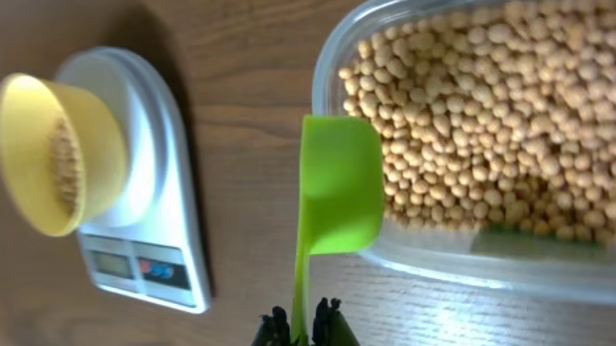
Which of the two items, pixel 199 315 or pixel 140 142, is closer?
pixel 140 142

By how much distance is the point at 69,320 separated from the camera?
19.45 inches

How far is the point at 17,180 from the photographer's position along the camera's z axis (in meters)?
0.341

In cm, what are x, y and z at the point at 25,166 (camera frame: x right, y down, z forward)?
(-23.6, -0.6, 34.6)

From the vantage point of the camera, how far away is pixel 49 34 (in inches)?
16.31

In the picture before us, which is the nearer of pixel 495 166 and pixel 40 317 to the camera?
pixel 495 166

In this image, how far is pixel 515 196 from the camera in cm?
18.9

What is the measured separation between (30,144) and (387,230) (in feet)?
1.021

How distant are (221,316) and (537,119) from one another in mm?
282

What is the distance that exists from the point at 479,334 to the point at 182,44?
11.20 inches

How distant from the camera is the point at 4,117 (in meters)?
0.327

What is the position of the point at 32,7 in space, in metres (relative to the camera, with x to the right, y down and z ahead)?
(-0.276, -0.166, 0.421)

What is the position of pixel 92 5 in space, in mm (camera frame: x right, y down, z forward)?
(-189, -147, 373)

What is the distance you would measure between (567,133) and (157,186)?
0.867ft

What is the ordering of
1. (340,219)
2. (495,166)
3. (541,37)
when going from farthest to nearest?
(495,166)
(541,37)
(340,219)

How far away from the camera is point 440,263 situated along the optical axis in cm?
17.5

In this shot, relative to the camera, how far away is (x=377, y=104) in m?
0.191

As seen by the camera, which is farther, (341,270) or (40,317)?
(40,317)

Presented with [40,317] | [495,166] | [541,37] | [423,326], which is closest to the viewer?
[541,37]

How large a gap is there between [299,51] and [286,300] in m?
0.176

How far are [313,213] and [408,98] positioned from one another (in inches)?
3.78

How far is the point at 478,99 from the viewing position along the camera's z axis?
17.9 cm

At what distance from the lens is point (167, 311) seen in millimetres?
391
